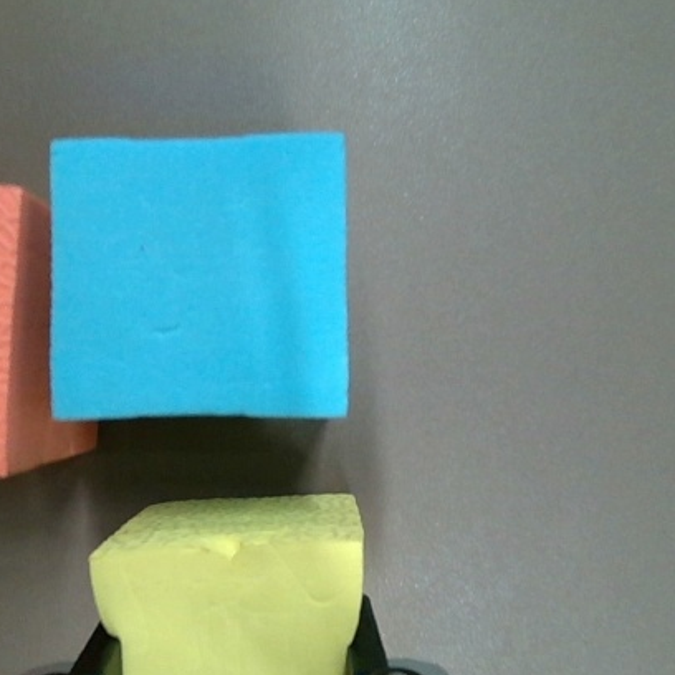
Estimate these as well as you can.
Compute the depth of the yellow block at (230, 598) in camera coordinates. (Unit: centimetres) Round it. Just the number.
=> 13
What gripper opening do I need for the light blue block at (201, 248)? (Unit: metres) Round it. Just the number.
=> 0.06
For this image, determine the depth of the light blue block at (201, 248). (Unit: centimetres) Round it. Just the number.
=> 13
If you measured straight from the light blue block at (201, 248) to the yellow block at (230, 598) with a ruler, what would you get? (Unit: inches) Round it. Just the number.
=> 3
